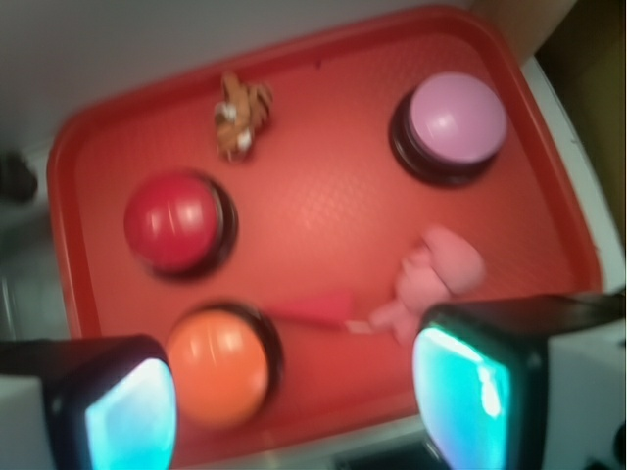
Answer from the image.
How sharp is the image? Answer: Soft and somewhat blurry.
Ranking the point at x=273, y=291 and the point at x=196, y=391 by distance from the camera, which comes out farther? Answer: the point at x=273, y=291
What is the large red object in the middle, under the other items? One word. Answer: Tray
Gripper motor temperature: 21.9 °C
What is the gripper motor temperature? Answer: The gripper motor temperature is 21.9 °C.
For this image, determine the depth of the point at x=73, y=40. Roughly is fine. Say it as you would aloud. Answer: two hundred nine millimetres
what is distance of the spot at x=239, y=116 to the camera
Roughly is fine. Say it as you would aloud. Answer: two hundred thirty-five millimetres
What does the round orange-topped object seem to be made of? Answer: It seems to be made of plastic.
